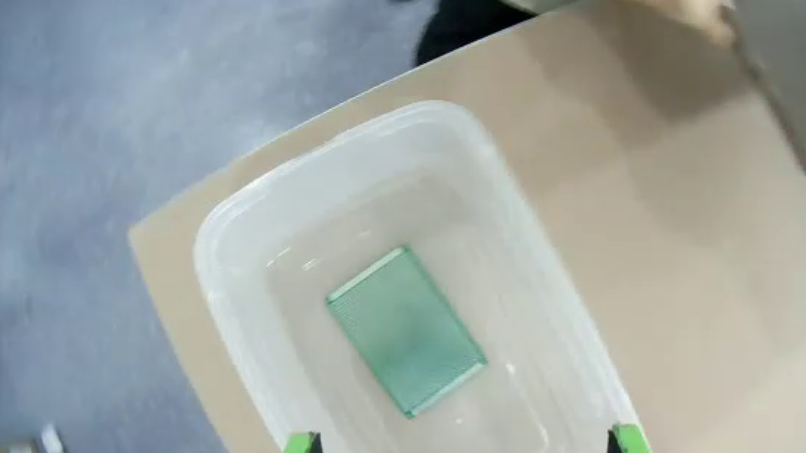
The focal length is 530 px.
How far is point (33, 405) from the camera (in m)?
1.157
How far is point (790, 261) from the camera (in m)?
0.472
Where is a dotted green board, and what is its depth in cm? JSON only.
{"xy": [391, 311], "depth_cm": 42.3}
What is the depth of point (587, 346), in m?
0.348
